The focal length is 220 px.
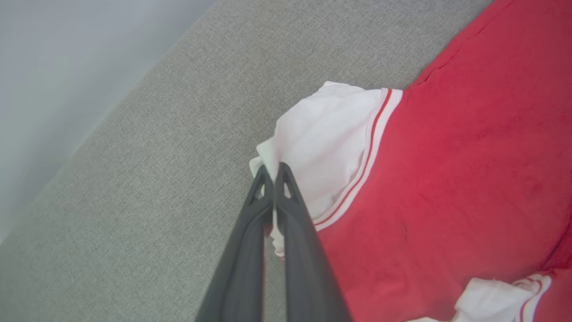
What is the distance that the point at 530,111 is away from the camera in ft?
0.623

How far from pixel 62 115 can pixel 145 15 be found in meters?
0.215

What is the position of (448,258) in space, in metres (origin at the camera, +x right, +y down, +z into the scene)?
(0.137, 0.089, 0.178)

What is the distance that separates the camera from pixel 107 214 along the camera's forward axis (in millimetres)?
214

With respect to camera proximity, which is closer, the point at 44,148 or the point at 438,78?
the point at 438,78

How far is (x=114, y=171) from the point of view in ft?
0.726

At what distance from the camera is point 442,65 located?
0.199 m

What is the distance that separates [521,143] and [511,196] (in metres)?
0.049

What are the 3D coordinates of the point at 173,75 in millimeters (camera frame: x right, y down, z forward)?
(-121, -84, 232)

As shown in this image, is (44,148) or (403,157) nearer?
(403,157)

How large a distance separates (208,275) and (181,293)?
3.1 centimetres

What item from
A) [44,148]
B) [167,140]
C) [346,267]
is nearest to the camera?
[346,267]

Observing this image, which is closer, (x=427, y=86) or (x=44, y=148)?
(x=427, y=86)

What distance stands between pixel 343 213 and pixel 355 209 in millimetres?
11

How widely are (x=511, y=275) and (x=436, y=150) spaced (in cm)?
12.4

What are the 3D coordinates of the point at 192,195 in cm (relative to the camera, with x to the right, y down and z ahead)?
(-8.9, 4.0, 20.5)

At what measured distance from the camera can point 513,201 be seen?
183 mm

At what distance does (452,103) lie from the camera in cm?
19.4

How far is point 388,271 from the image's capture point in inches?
7.14

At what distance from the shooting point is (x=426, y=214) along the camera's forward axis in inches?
7.30

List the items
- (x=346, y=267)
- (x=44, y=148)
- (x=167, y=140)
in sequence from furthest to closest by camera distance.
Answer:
(x=44, y=148) > (x=167, y=140) > (x=346, y=267)

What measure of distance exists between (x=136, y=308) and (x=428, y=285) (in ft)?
0.858

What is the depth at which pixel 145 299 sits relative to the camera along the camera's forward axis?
0.644 feet
